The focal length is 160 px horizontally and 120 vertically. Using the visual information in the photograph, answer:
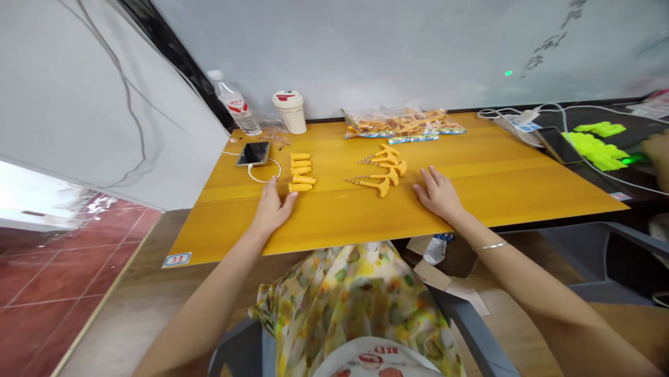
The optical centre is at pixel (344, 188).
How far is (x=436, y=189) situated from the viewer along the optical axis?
1.164 ft

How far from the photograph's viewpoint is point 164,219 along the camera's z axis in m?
1.135

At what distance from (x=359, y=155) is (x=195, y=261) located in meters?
0.499

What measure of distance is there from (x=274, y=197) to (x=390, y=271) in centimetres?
37.6

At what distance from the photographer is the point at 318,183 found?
43.2 centimetres

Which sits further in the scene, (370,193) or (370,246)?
(370,246)

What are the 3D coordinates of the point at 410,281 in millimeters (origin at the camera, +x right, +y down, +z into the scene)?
(172, 323, 432)

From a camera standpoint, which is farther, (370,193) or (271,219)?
(370,193)

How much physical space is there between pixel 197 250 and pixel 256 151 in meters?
0.437

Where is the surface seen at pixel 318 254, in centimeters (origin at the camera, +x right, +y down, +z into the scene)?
(-8.5, 29.4, 54.7)

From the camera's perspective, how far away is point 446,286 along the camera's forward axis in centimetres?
72.0

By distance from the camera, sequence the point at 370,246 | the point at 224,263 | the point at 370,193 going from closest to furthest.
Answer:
the point at 224,263, the point at 370,193, the point at 370,246

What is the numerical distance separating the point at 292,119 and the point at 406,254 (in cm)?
102.6

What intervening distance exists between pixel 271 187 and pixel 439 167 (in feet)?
1.453

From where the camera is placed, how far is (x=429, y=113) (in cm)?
61.1

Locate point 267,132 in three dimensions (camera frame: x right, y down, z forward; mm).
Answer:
(-279, -259, 595)

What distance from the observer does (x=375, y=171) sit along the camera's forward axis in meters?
0.453

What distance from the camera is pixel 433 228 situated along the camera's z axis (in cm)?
36.1

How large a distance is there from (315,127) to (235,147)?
0.290 m

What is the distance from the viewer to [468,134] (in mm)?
567

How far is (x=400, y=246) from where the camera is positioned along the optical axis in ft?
3.085

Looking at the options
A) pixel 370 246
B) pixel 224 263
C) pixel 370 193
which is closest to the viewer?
pixel 224 263
